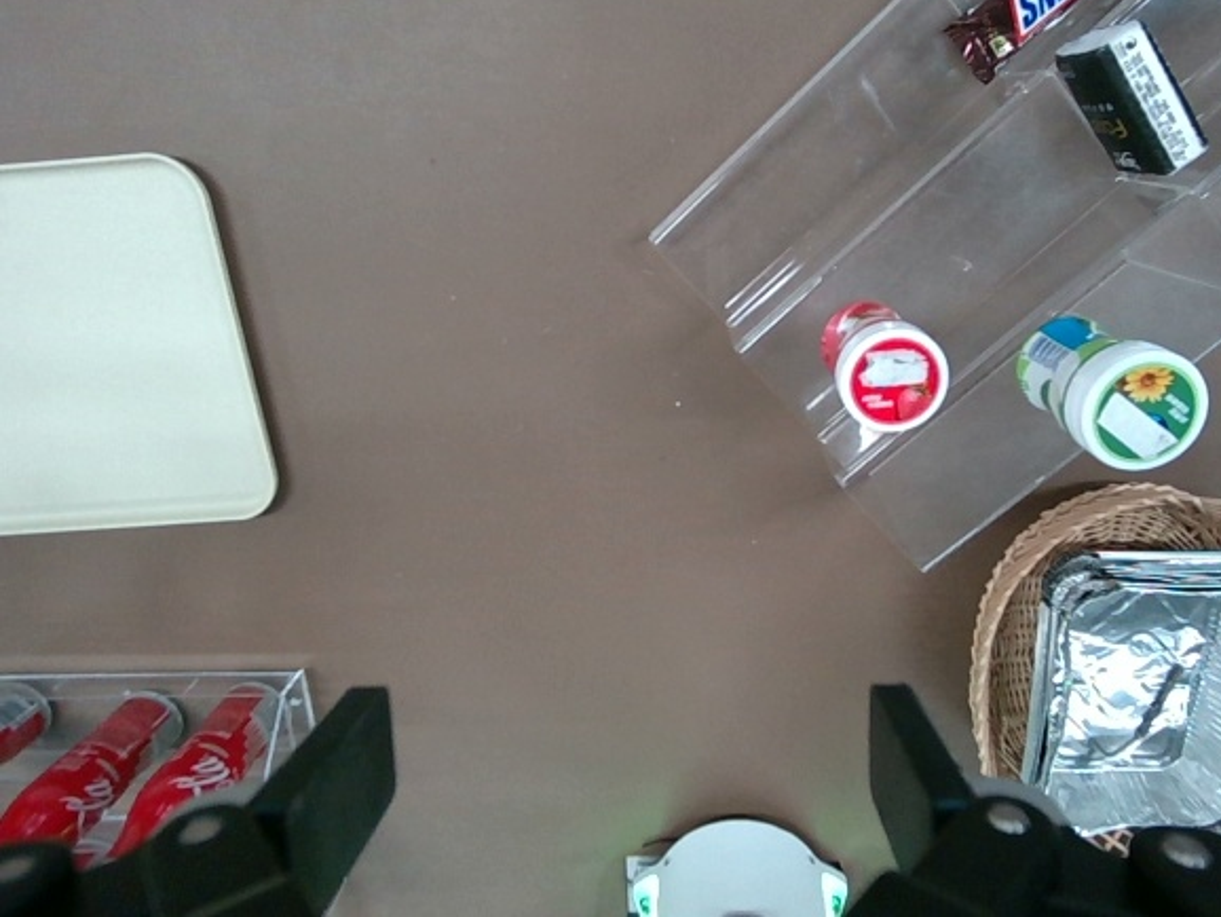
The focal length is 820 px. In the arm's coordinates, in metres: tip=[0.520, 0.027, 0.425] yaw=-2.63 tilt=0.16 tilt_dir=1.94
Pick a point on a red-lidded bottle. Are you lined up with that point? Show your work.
Red-lidded bottle: pixel (886, 366)
Spot straight below the gripper: (687, 309)
Error right in the picture ≈ 0.102 m
Error up in the picture ≈ -0.001 m
Picture right, in the arm's axes = (cos(yaw), sin(yaw)) = (cos(-2.63), sin(-2.63)) = (-0.872, -0.490)
Picture up, in the arm's axes = (-sin(yaw), cos(yaw)) = (0.490, -0.872)
Move = error right × picture right + error up × picture up = 0.102 × (-0.872, -0.490) + (-0.001) × (0.490, -0.872) = (-0.089, -0.049) m
Target = tip + move = (0.520, 0.027) + (-0.089, -0.049) = (0.431, -0.022) m
Distance to move = √((-0.089)² + (-0.049)²) = 0.102 m
Lined up (within 0.02 m)? 0.102 ≥ 0.02, so no
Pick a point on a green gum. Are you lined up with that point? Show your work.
Green gum: pixel (1118, 394)
Spot straight below the gripper: (687, 309)
Error right in the picture ≈ 0.188 m
Error up in the picture ≈ 0.001 m
Picture right, in the arm's axes = (cos(yaw), sin(yaw)) = (cos(-2.63), sin(-2.63)) = (-0.872, -0.490)
Picture up, in the arm's axes = (-sin(yaw), cos(yaw)) = (0.490, -0.872)
Move = error right × picture right + error up × picture up = 0.188 × (-0.872, -0.490) + 0.001 × (0.490, -0.872) = (-0.163, -0.093) m
Target = tip + move = (0.520, 0.027) + (-0.163, -0.093) = (0.357, -0.066) m
Distance to move = √((-0.163)² + (-0.093)²) = 0.188 m
Lined up (within 0.02 m)? 0.188 ≥ 0.02, so no
